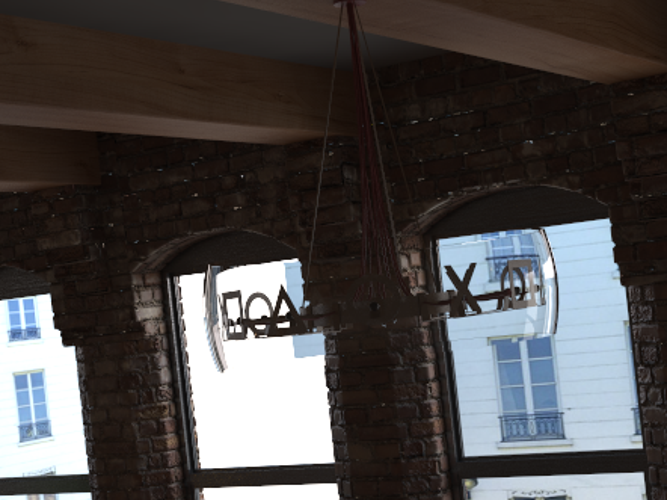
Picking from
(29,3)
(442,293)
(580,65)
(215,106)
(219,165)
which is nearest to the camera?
(442,293)

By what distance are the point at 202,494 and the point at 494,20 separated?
357 centimetres

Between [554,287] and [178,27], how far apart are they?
1993 millimetres

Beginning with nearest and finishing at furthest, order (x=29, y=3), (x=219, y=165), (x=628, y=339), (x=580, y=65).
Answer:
1. (x=29, y=3)
2. (x=580, y=65)
3. (x=628, y=339)
4. (x=219, y=165)

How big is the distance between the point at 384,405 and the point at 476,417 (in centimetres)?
39

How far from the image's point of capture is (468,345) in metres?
2.72

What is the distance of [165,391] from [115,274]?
598 mm

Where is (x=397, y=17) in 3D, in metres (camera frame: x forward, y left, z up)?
(3.33, -0.16, 0.57)

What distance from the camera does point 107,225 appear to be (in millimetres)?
6407

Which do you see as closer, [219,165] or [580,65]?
[580,65]

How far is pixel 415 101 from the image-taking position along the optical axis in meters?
5.43

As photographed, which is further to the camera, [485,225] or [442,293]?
[485,225]

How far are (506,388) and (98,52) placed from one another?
218 cm

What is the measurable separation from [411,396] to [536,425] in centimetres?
54

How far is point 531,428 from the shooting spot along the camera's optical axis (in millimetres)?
5426

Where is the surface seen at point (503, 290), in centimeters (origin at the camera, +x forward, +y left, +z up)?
(275, -35, -8)

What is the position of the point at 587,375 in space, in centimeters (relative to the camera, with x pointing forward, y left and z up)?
(528, -102, -50)

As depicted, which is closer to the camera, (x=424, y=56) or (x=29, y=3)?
(x=29, y=3)

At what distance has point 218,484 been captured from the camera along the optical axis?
249 inches

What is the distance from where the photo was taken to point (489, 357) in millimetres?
5530

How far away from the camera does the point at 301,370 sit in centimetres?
609

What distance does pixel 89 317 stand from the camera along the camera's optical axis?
6.48m

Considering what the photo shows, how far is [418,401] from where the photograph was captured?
219 inches
